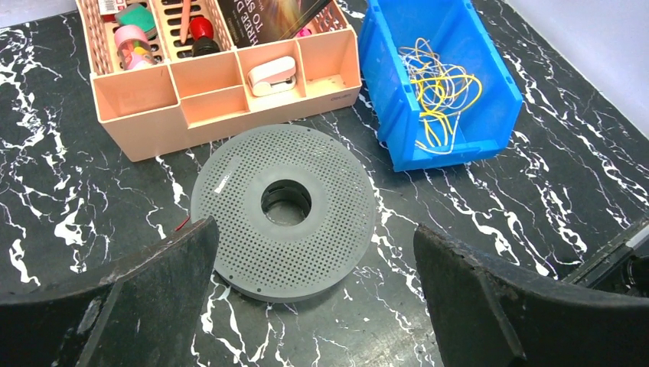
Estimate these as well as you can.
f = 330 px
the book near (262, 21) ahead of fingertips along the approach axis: 372 millimeters
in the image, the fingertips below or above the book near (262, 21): Below
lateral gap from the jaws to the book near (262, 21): Left by 72 millimeters
